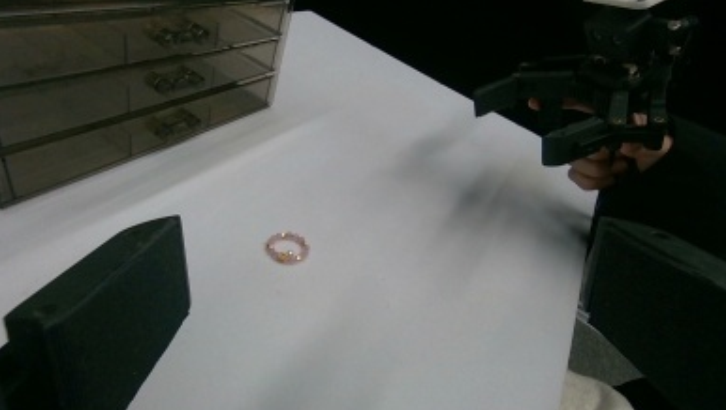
**How do the spot at pixel 222,264 and the spot at pixel 548,294 compare, which is closer to the camera?**
The spot at pixel 222,264.

**Along the viewing direction, how far away is the drawer box at 121,81? Roughly is fine.**
~0.24 metres.

**Work out how far the spot at pixel 369,377 is from the camera's viewpoint. Roughly is fine.**
~0.23 metres.

